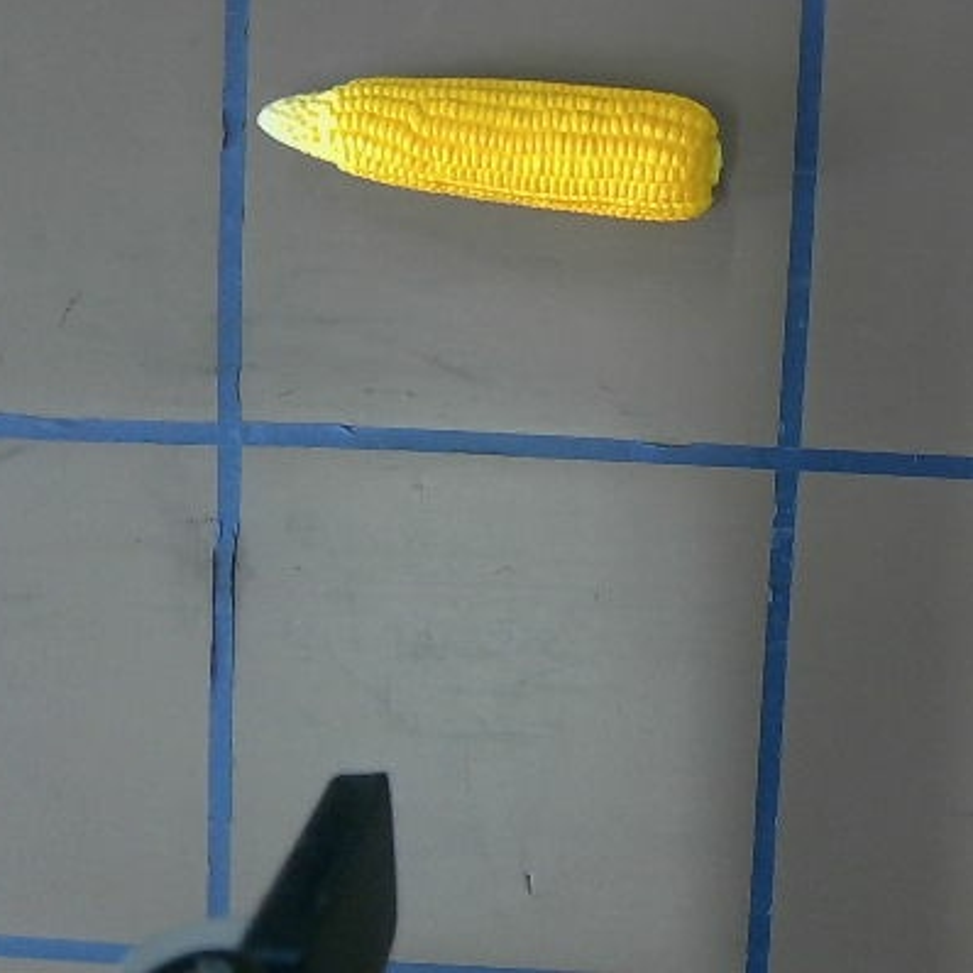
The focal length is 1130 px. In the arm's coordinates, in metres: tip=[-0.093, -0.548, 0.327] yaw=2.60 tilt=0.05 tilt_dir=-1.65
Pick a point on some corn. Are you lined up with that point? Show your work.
Corn: at (499, 147)
Where the gripper would land: (687, 479)
Error right in the picture ≈ -0.071 m
Error up in the picture ≈ 0.135 m
Picture right, in the arm's axes = (cos(yaw), sin(yaw)) = (cos(2.60), sin(2.60)) = (-0.857, 0.516)
Picture up, in the arm's axes = (-sin(yaw), cos(yaw)) = (-0.516, -0.857)
Move = error right × picture right + error up × picture up = -0.071 × (-0.857, 0.516) + 0.135 × (-0.516, -0.857) = (-0.009, -0.152) m
Goal = tip + move = (-0.093, -0.548) + (-0.009, -0.152) = (-0.102, -0.700) m
Distance to move = √((-0.009)² + (-0.152)²) = 0.152 m
Lined up (within 0.02 m)? 0.152 ≥ 0.02, so no
